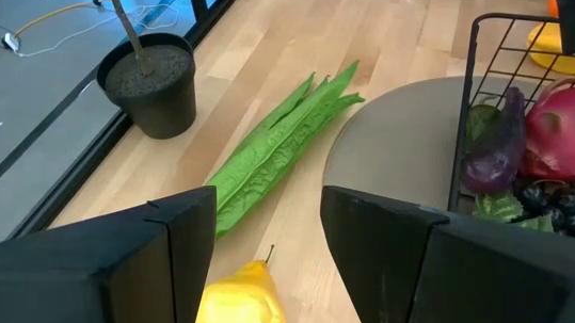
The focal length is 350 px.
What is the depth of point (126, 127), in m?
0.532
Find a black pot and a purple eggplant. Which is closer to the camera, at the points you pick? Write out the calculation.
Black pot: pixel (161, 110), depth: about 44.8 cm
Purple eggplant: pixel (493, 158), depth: about 31.1 cm
Comparison: 31.1 < 44.8
Answer: purple eggplant
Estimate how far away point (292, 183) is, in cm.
43.9
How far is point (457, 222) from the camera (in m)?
0.061
